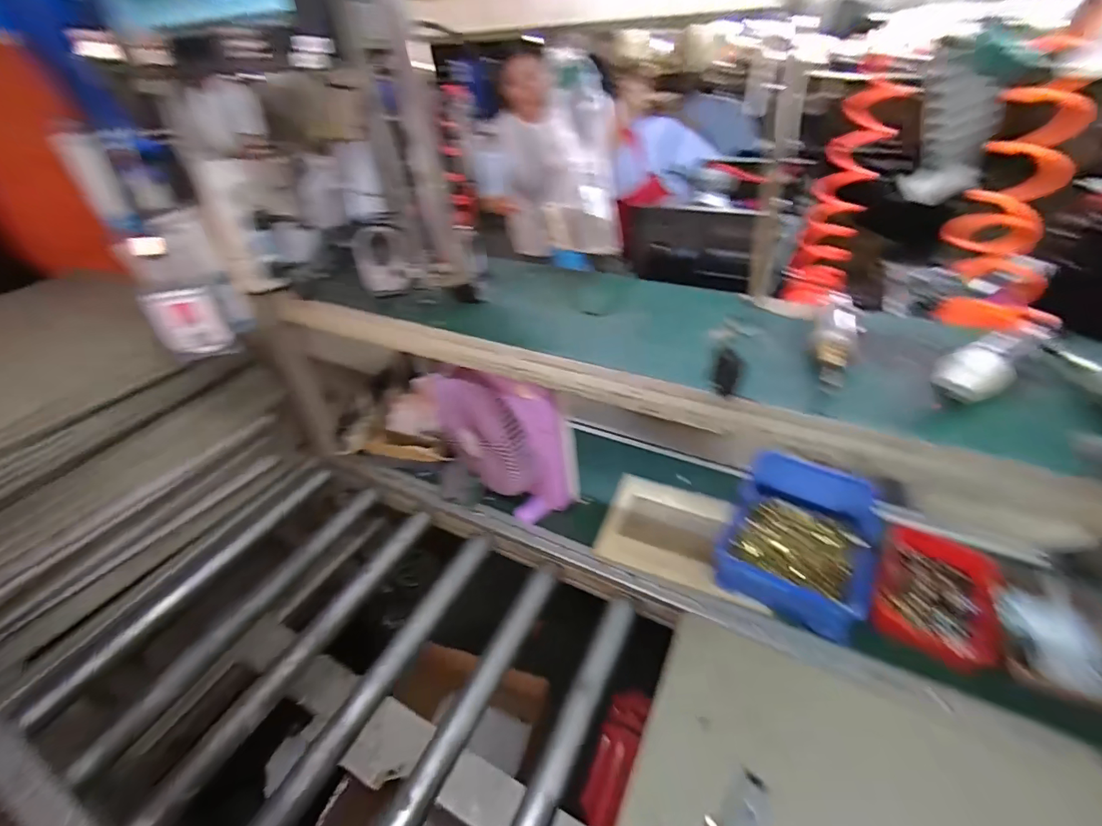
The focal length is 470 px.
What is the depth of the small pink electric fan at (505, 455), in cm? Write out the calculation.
Edge pixels: (458, 367), (567, 508)
Actual size ≈ 33.0 cm
Apparent size = sqrt((567 - 458)^2 + (508 - 367)^2) = 178 px
Depth = focal length * actual size / apparent size = 470 * 33.0 / 178 = 87.1 cm
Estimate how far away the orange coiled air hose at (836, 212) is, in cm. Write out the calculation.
Edge pixels: (885, 76), (806, 305)
Actual size ≈ 44.0 cm
Apparent size = sqrt((885 - 806)^2 + (305 - 76)^2) = 242 px
Depth = focal length * actual size / apparent size = 470 * 44.0 / 242 = 85.5 cm
